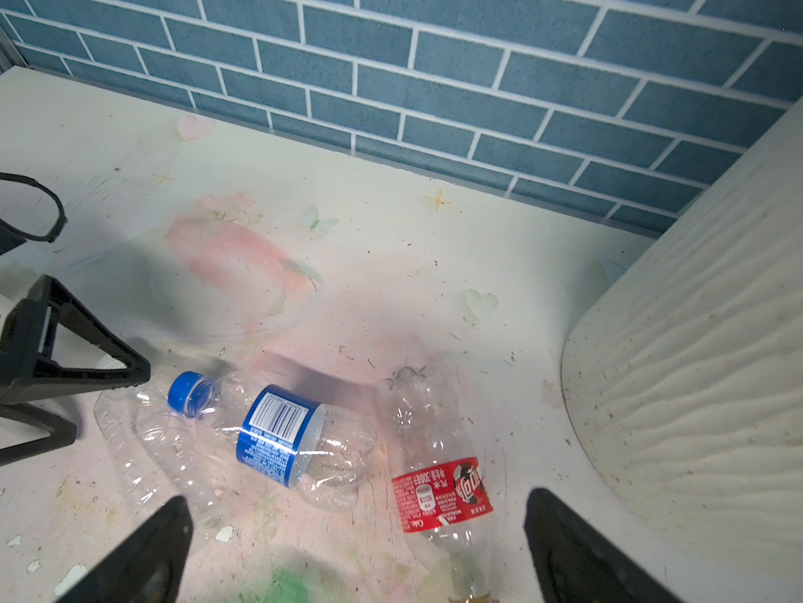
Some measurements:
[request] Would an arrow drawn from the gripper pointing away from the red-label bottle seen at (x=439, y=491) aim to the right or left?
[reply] Left.
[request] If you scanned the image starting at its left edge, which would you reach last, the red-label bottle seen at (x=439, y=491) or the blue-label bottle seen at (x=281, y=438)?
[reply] The red-label bottle.
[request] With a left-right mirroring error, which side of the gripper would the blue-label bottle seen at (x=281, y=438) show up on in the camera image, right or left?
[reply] Right.
